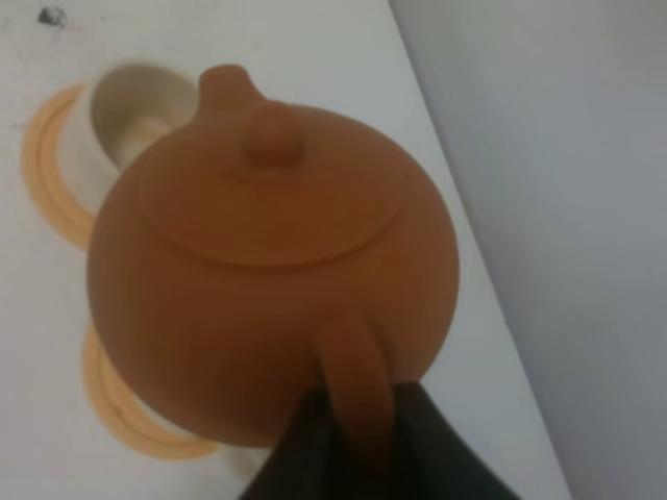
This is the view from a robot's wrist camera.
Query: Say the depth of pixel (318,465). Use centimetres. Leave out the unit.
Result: 8.8
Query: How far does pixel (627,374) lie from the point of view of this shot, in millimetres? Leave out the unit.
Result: 357
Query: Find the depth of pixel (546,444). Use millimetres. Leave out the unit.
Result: 368
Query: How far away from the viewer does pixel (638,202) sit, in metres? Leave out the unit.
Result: 0.336
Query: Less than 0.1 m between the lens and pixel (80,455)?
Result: No.
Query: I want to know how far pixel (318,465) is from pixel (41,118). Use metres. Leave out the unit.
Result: 0.199
